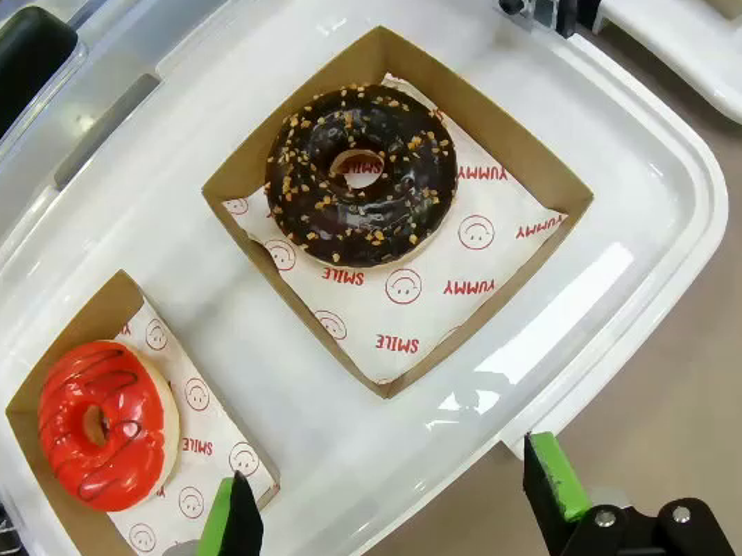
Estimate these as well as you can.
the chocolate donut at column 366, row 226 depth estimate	21.5 cm.
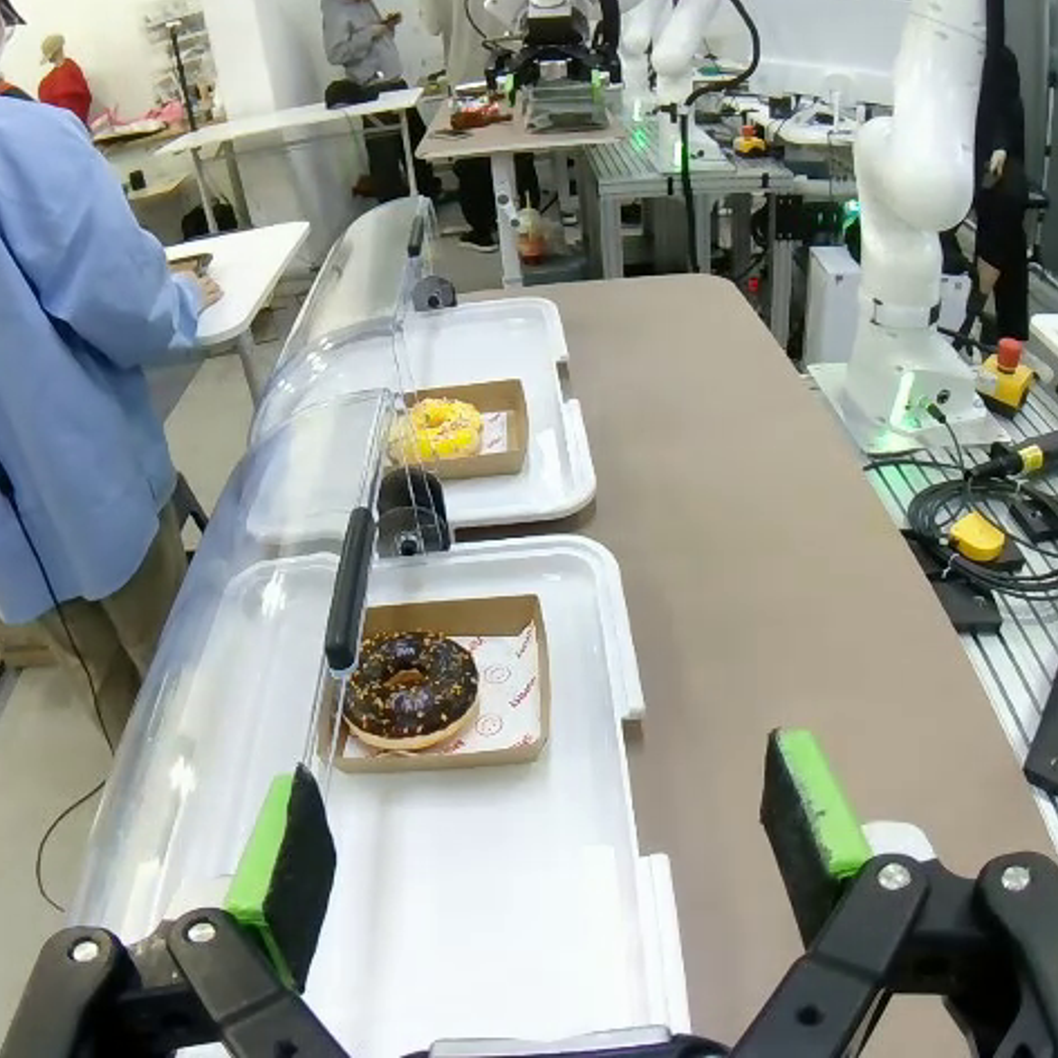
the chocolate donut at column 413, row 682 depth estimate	51.8 cm.
